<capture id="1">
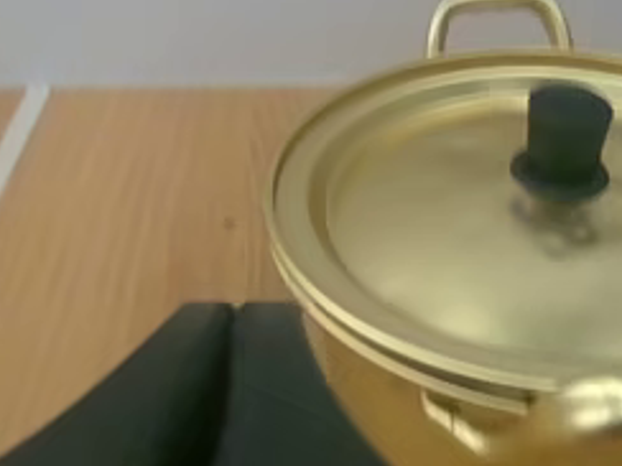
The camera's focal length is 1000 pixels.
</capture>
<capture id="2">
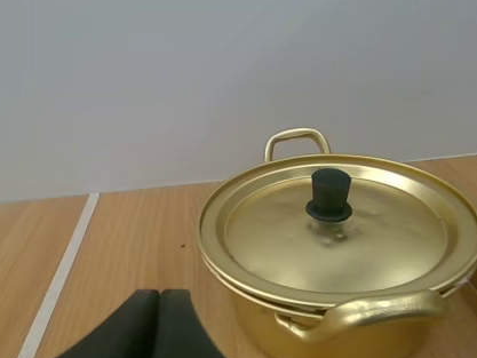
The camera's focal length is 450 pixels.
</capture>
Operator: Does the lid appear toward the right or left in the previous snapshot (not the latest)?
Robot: right
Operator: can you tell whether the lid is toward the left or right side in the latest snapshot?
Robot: right
